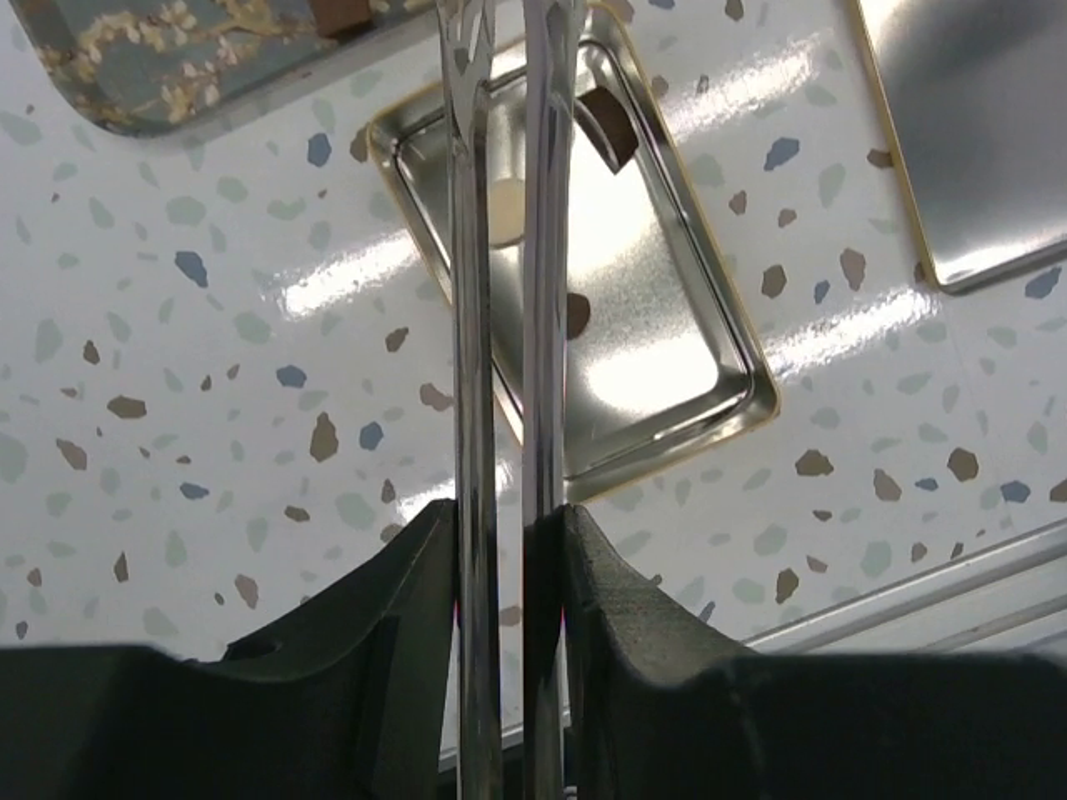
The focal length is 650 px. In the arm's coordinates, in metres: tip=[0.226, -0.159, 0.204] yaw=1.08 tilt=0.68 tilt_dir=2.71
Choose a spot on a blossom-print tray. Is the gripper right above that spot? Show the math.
Blossom-print tray: at (142, 65)
Spot straight below the gripper: (508, 512)
Gap right in the picture ≈ -0.191 m
Gap up in the picture ≈ 0.158 m
Picture right, in the arm's axes = (cos(yaw), sin(yaw)) = (cos(1.08), sin(1.08)) = (0.471, 0.882)
Picture up, in the arm's axes = (-sin(yaw), cos(yaw)) = (-0.882, 0.471)
Move = gap right × picture right + gap up × picture up = -0.191 × (0.471, 0.882) + 0.158 × (-0.882, 0.471) = (-0.229, -0.094) m
Target = tip + move = (0.226, -0.159) + (-0.229, -0.094) = (-0.003, -0.253) m
Length of the move = √((-0.229)² + (-0.094)²) = 0.248 m
Lined up (within 0.02 m)? 0.248 ≥ 0.02, so no
